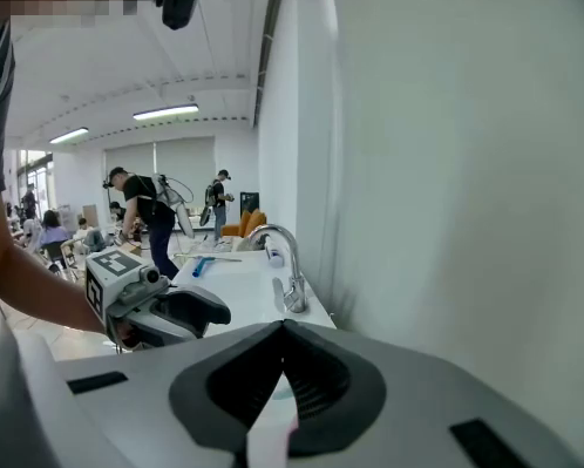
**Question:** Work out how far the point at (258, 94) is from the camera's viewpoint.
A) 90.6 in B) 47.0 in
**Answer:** A) 90.6 in

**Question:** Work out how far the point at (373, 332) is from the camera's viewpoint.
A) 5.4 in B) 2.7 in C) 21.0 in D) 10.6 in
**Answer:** C) 21.0 in

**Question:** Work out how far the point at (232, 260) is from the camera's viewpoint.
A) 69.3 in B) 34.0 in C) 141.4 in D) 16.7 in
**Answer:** B) 34.0 in

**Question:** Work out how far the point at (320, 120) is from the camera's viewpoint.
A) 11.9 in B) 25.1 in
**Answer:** B) 25.1 in

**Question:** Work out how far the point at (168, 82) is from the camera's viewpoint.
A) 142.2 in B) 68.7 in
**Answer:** B) 68.7 in

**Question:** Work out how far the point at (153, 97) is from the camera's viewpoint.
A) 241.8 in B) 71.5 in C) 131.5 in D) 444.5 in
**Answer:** B) 71.5 in

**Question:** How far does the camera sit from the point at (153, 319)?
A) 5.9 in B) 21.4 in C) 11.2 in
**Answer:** A) 5.9 in

